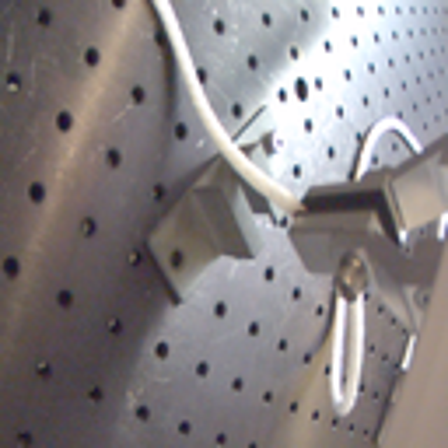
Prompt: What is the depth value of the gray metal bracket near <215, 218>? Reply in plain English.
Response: Roughly 167mm from the viewpoint.

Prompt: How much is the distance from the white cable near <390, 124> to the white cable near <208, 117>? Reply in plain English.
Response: Roughly 181mm in a straight line.

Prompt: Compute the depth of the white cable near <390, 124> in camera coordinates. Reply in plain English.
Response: The camera is 270mm from the white cable near <390, 124>.

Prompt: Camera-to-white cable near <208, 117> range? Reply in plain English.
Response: That's 156mm.

